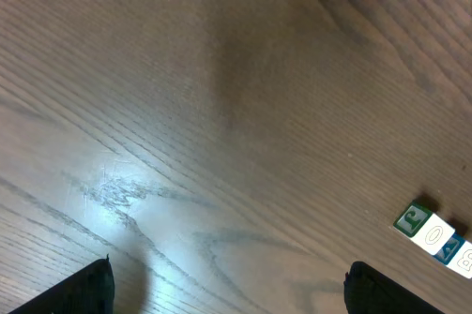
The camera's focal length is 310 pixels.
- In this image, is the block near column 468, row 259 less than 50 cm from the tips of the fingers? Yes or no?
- yes
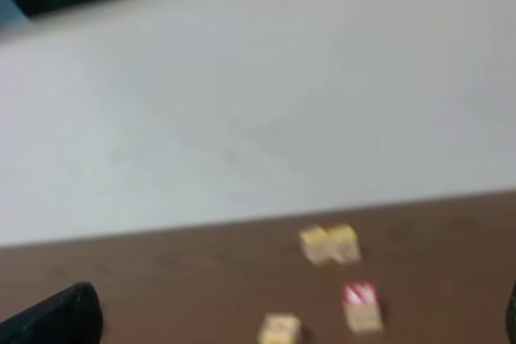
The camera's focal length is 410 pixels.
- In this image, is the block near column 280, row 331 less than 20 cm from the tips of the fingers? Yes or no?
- no
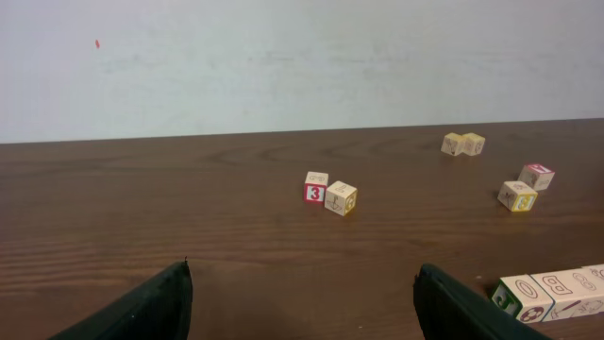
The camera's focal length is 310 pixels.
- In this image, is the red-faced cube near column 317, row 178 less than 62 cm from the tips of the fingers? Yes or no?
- yes
